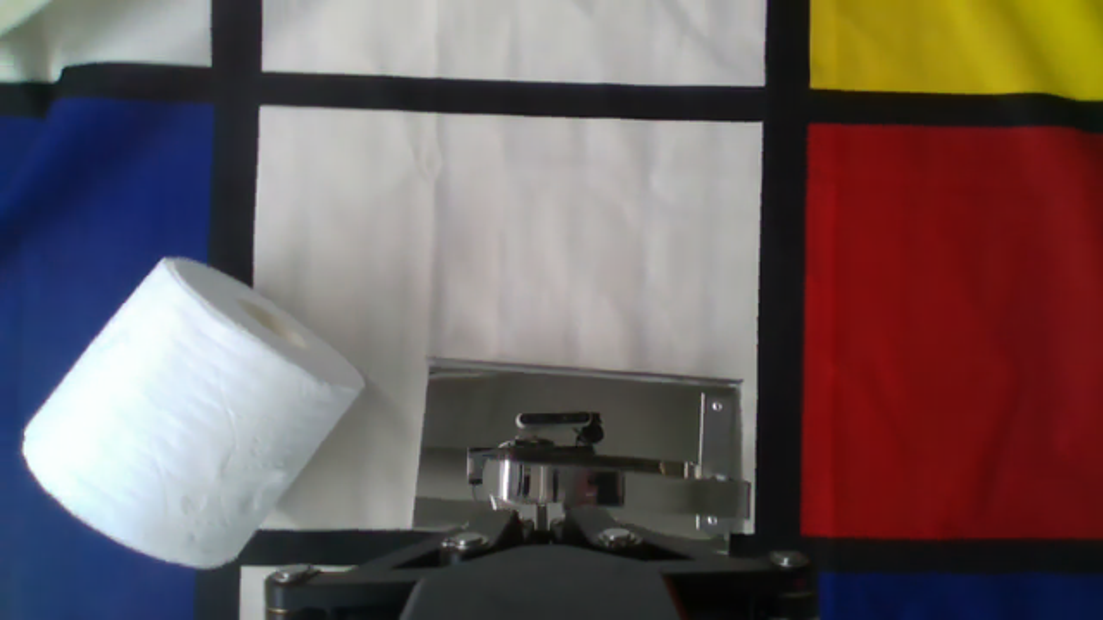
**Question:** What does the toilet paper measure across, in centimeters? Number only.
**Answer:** 11.1

